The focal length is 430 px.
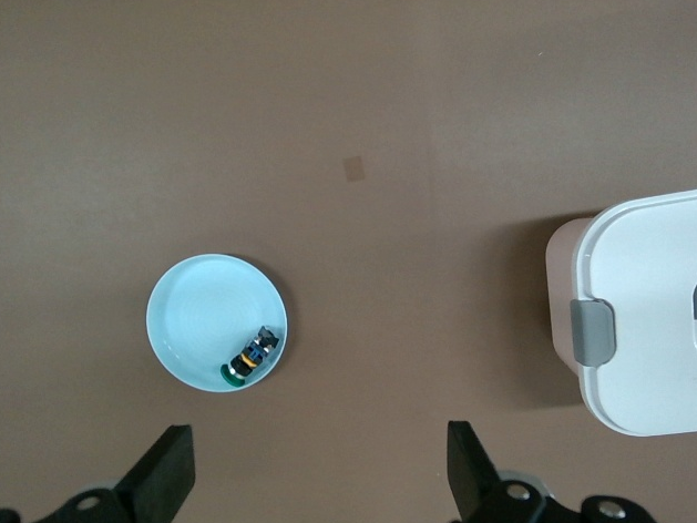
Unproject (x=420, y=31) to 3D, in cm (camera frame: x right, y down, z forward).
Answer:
(8.7, -27.8, 52.0)

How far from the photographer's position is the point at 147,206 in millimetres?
556

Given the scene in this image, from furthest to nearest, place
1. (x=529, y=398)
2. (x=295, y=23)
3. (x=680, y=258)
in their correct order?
(x=529, y=398), (x=295, y=23), (x=680, y=258)

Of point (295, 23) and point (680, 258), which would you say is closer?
point (680, 258)

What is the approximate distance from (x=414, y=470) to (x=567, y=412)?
0.223 metres

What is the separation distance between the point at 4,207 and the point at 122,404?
304 mm

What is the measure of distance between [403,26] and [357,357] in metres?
0.420

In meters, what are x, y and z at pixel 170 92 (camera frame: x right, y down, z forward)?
(-0.223, -0.211, 0.537)

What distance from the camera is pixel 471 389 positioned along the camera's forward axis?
57.4 cm

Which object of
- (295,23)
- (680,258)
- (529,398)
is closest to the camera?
(680,258)

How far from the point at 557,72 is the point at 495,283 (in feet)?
0.881

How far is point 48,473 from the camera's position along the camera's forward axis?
60.8 centimetres

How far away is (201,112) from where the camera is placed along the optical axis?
539mm

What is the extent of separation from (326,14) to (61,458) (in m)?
0.699

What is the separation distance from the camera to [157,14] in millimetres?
527

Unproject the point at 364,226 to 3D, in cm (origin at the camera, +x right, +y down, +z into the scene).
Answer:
(2.0, -4.4, 55.1)

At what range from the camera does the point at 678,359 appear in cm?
40.7

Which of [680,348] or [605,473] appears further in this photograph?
[605,473]

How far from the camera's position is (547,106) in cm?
52.6

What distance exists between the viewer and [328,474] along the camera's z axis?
23.45 inches

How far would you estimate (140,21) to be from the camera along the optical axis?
0.528 m

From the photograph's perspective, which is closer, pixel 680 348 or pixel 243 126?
pixel 680 348

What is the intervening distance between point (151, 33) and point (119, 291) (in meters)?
0.331
